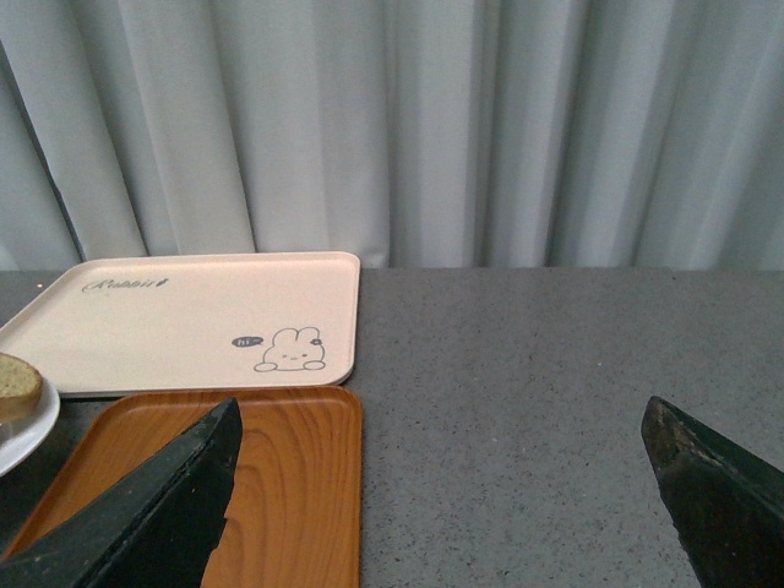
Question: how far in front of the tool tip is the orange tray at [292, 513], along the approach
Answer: Roughly 0.139 m

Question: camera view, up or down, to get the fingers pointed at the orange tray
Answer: Down

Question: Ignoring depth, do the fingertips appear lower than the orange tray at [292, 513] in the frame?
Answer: No

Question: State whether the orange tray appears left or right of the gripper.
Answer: Left

